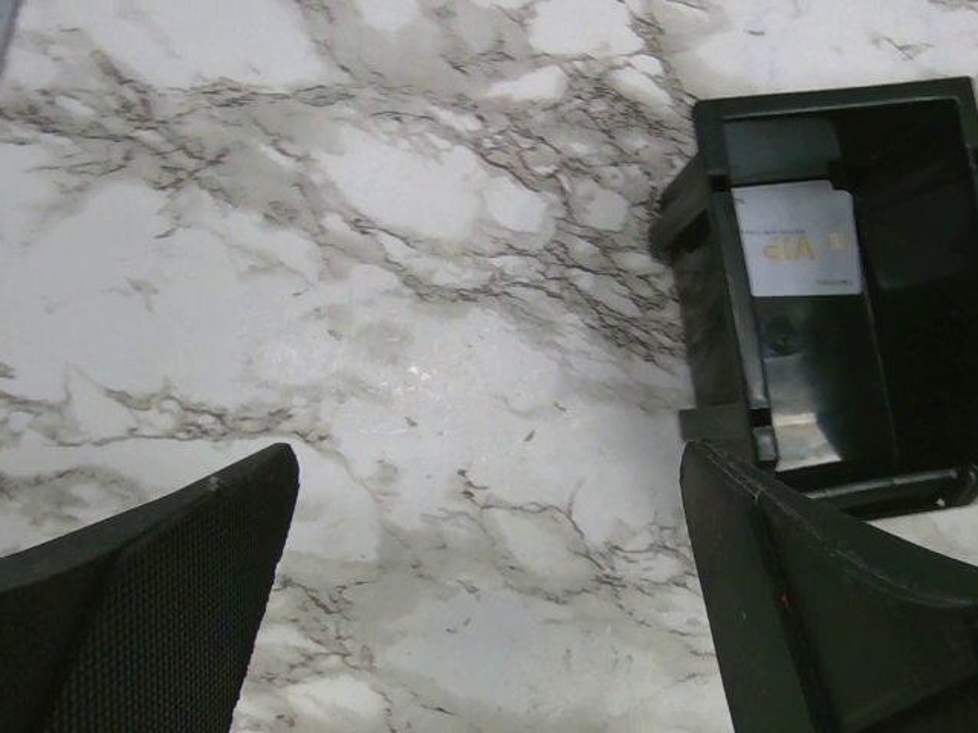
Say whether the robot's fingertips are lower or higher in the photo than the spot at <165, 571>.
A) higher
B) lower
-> A) higher
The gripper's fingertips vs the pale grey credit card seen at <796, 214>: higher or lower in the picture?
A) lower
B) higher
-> A) lower
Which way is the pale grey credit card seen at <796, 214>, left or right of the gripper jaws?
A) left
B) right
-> B) right
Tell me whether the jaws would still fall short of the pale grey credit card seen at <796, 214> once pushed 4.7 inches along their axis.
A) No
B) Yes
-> B) Yes
